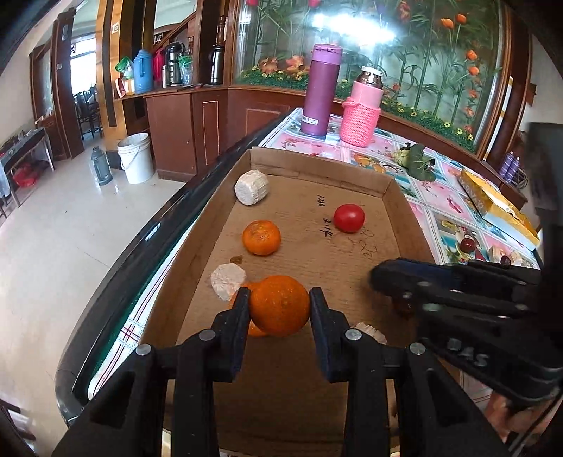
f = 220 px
Query: Is the cardboard tray located at x=385, y=192 more in the foreground than the white block located at x=252, y=187?
Result: No
Query: Is the red tomato located at x=348, y=218 more in the foreground than the orange located at x=280, y=305?
Result: No
Query: Is the purple flask located at x=322, y=90 more in the foreground than the point at x=238, y=326?
Result: No
Query: Is the pink knitted sleeve located at x=362, y=107 more in the foreground than the pale chunk located at x=228, y=281?
Result: No
Query: Is the point at x=415, y=379 more in the foreground than the point at x=403, y=200?
Result: Yes
